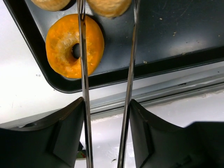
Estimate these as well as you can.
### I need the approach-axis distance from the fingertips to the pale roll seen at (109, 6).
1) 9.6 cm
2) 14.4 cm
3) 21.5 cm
1

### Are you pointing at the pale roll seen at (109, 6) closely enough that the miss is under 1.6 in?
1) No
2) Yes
1

